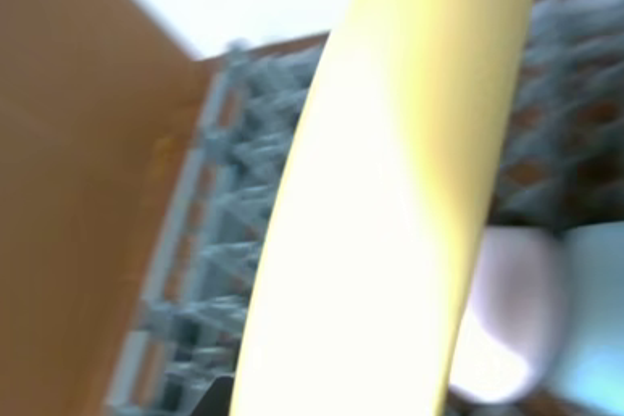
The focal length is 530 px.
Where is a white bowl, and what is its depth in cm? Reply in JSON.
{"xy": [510, 312], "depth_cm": 29.8}
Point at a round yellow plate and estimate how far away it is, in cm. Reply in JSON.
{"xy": [379, 208], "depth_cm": 6.0}
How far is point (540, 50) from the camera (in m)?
0.46
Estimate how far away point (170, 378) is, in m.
0.49
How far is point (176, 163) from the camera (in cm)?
70.7
